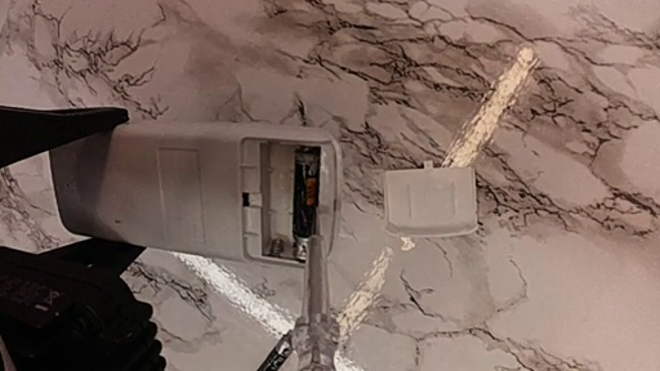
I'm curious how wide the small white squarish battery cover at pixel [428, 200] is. 47 millimeters
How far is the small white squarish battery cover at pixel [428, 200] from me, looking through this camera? 227 millimeters
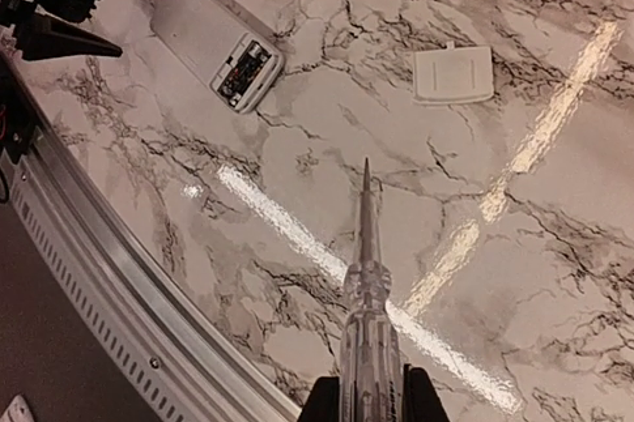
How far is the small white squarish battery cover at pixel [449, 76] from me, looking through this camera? 266 millimeters
